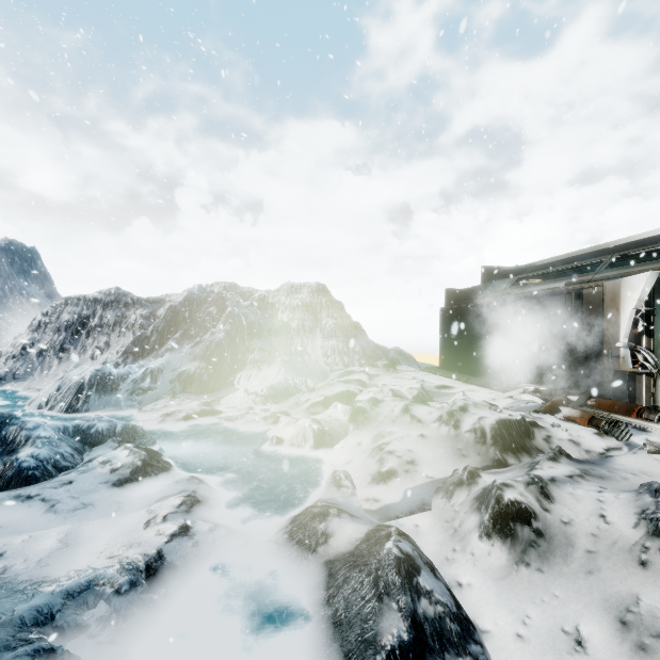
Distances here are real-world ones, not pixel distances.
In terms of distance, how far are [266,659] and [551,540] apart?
3.02 m

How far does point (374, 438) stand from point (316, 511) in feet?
9.83

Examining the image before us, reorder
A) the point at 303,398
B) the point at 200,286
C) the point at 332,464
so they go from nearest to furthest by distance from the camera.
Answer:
1. the point at 332,464
2. the point at 303,398
3. the point at 200,286

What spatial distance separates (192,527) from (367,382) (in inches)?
334

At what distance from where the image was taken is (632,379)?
7259mm

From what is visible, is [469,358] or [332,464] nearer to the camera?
[332,464]

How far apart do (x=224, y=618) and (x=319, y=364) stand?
13194 millimetres

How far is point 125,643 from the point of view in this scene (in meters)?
3.08

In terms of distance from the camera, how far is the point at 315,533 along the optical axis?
4.29 metres

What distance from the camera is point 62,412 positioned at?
1083cm

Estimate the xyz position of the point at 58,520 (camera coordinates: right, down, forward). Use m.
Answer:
(-3.79, 2.67, 4.77)

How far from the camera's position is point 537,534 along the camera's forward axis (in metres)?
3.61

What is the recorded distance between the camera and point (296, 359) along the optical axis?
16.6m

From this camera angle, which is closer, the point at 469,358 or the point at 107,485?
the point at 107,485

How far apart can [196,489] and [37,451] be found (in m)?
3.18

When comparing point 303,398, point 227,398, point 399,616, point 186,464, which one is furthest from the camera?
point 227,398

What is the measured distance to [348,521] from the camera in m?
4.52

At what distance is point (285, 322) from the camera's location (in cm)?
1903

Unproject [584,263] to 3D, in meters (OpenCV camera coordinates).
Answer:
(7.49, -1.93, 10.01)

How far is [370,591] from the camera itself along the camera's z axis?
3.10 m

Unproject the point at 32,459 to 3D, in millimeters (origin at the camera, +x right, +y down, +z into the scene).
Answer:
(-5245, 2283, 6032)

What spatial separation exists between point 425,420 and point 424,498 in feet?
7.23

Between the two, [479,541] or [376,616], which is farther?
[479,541]
